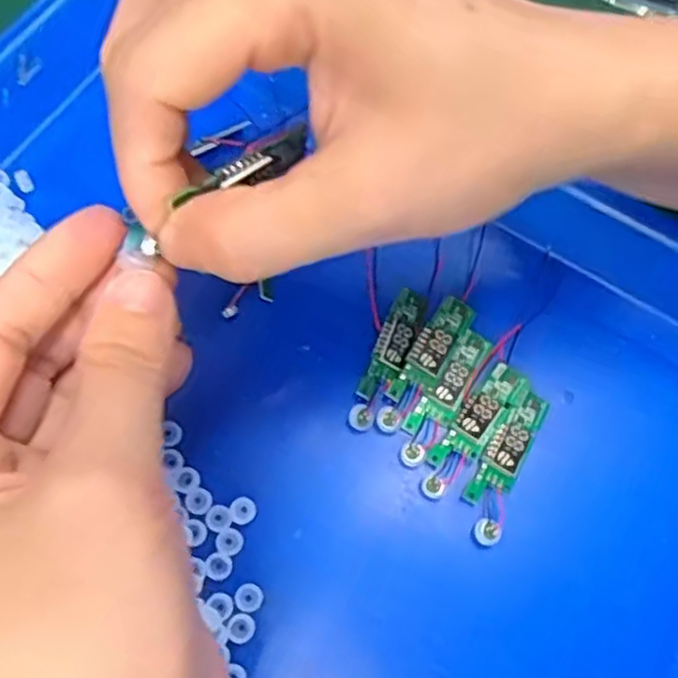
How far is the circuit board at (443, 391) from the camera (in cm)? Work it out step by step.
Edges: (483, 337), (400, 461)
Real size ~ 4.9 cm
Size in the image = sqrt((483 - 400)**2 + (461 - 337)**2) = 149 px
Focal length ~ 710 px
Depth = focal length * real size / size in the image = 710 * 4.9 / 149 = 23.3 cm
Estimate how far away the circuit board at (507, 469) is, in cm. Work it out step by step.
Edges: (531, 390), (475, 543)
Real size ~ 5.2 cm
Size in the image = sqrt((531 - 475)**2 + (543 - 390)**2) = 163 px
Depth = focal length * real size / size in the image = 710 * 5.2 / 163 = 22.7 cm
